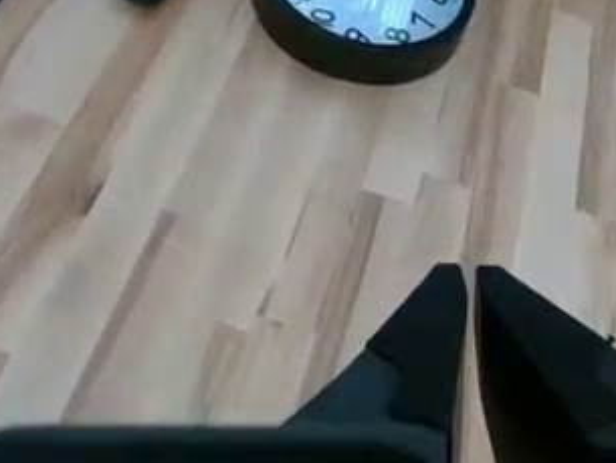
From this vantage point, how far off is the surface at (73, 158)?
Options: 301.7 cm | 53.9 cm | 95.8 cm | 170.0 cm
=> 53.9 cm
How far away does the surface at (538, 269) sit from the point where this was shot?
Options: 54.2 cm | 104.0 cm
=> 54.2 cm
Distance of the surface at (396, 69) from the lens?
Options: 109.7 cm | 33.0 cm | 60.2 cm
=> 60.2 cm
Estimate the camera's range to the surface at (245, 162).
Options: 25.9 cm | 55.9 cm
=> 55.9 cm
Estimate the camera's range to the surface at (332, 300).
Options: 50.8 cm | 24.5 cm | 11.8 cm
=> 50.8 cm
What is the distance between the surface at (538, 269) and the surface at (332, 300), measured point to point?
Options: 26.2 cm | 12.6 cm | 18.2 cm
=> 18.2 cm
If I'm looking through this camera, how far away is the surface at (530, 322)?
Options: 8.0 cm | 5.7 cm
=> 8.0 cm
